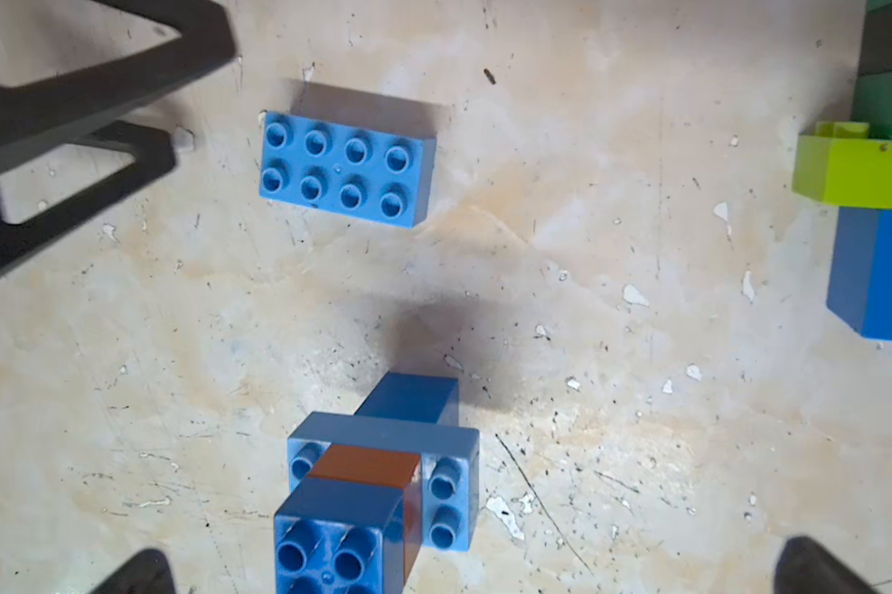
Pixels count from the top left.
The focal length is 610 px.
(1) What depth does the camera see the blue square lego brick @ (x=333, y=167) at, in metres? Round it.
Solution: 0.23 m
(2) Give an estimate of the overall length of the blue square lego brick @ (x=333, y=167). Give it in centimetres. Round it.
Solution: 7 cm
